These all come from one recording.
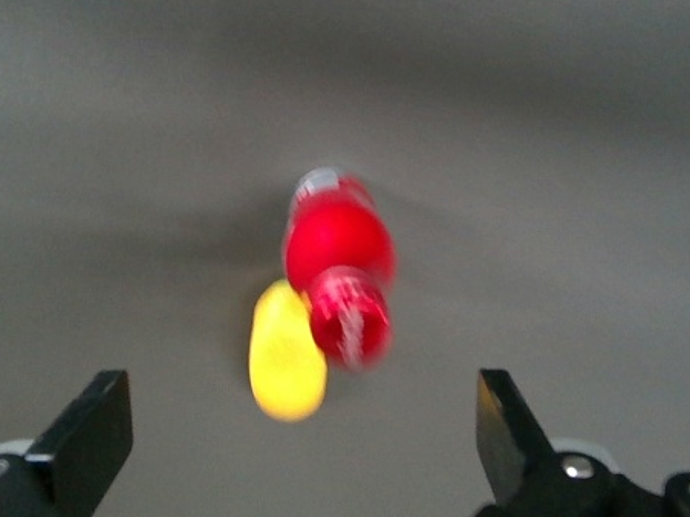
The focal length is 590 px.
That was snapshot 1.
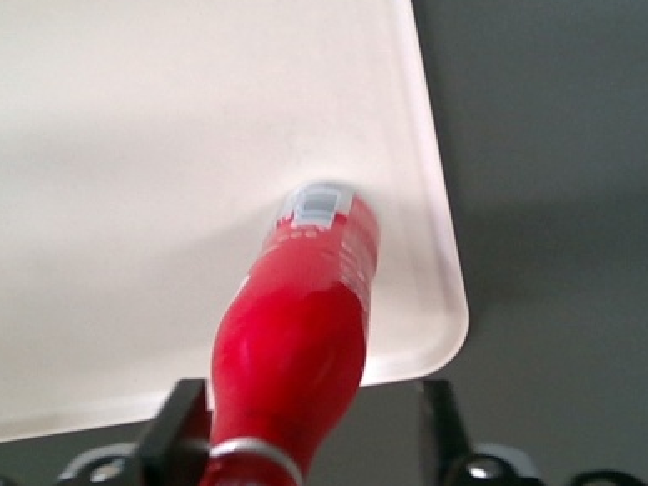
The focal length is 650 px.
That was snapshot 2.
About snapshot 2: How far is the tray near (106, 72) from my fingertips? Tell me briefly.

Looks like 20 cm.

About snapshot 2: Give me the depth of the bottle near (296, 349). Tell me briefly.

17 cm.

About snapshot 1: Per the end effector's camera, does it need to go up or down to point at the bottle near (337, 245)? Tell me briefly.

Shift up, then it points at the bottle near (337, 245).

